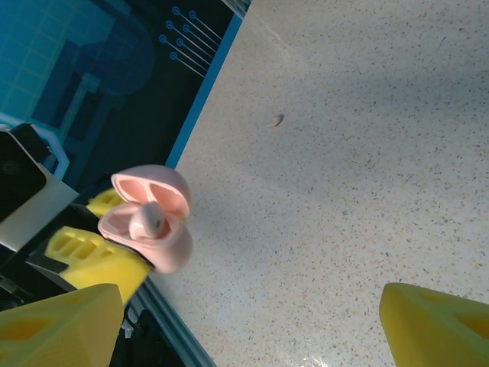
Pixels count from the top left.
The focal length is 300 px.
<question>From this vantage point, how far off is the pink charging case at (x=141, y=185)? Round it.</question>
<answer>14 cm</answer>
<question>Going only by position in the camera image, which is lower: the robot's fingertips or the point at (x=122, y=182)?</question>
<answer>The robot's fingertips</answer>
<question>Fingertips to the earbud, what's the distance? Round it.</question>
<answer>6 cm</answer>
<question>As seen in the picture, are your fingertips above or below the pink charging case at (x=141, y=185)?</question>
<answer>Below</answer>
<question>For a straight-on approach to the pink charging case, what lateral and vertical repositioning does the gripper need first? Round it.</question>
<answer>Left by 5 cm, then up by 1 cm</answer>
